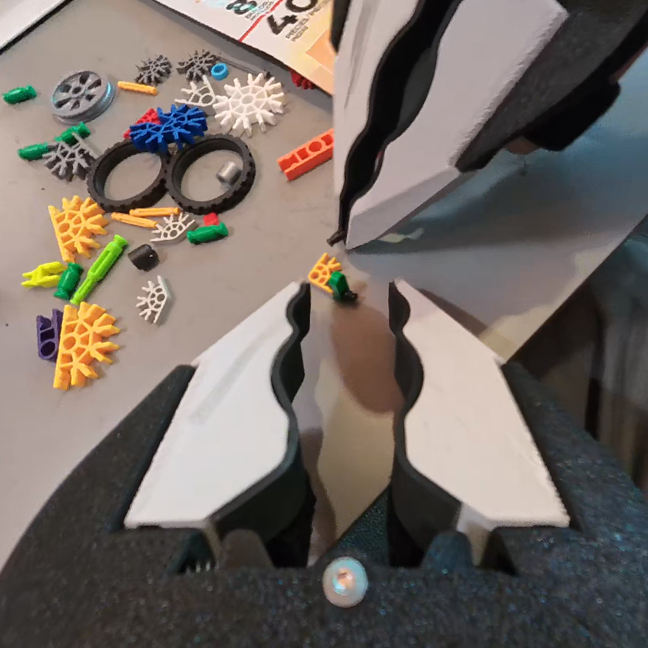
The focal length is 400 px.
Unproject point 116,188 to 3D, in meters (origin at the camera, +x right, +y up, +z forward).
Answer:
(-0.105, 0.069, 0.216)

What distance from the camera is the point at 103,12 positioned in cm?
27.8

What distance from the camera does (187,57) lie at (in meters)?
0.243

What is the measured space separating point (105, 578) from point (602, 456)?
0.267ft

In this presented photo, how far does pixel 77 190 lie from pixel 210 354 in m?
0.176

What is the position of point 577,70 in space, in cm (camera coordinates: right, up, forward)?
(5.6, 5.5, 8.4)

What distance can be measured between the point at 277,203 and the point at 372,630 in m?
0.173

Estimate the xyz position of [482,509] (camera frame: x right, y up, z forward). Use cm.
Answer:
(2.6, -3.0, 6.1)

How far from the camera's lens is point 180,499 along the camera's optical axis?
0.067 meters

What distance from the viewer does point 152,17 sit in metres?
0.264

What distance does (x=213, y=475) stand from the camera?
70 millimetres

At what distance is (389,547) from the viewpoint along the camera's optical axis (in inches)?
5.33

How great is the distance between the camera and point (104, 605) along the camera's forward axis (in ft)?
0.180

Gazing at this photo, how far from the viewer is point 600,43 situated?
0.079m

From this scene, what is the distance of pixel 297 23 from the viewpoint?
0.689 ft
